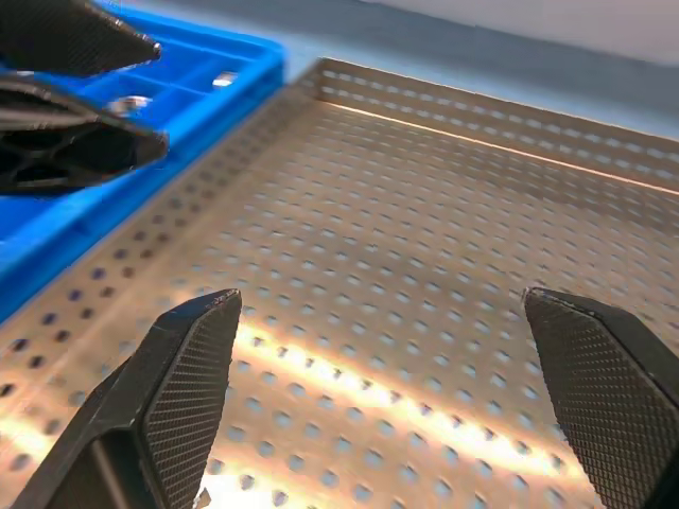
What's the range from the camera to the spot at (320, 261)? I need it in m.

0.271 metres

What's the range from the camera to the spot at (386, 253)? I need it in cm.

27.8 centimetres

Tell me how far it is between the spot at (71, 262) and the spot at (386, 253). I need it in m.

0.181 metres

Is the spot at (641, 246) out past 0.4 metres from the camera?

no

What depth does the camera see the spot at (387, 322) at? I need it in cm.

24.2 centimetres

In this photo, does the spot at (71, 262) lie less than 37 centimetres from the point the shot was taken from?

yes

